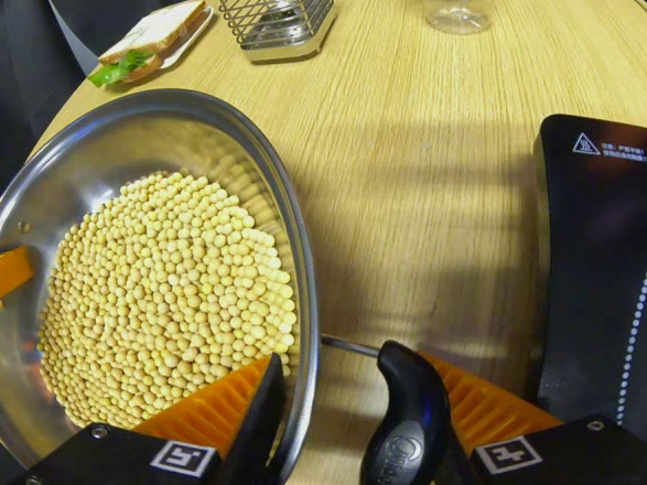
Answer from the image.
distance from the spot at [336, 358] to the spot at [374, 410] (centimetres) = 4
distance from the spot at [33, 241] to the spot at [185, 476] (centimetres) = 25
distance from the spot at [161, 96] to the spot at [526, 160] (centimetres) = 22
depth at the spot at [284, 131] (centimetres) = 25
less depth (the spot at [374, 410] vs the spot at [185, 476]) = spot at [185, 476]
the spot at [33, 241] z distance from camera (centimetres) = 21
